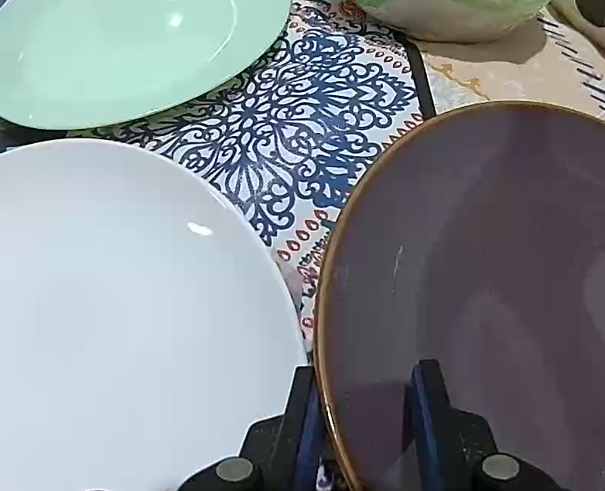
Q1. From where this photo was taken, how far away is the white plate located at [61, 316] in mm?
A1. 154

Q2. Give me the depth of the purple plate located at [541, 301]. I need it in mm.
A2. 148

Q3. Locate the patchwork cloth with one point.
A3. [293, 131]

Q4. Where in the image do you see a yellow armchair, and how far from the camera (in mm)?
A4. yellow armchair not visible

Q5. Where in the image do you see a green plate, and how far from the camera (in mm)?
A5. [131, 30], 237 millimetres

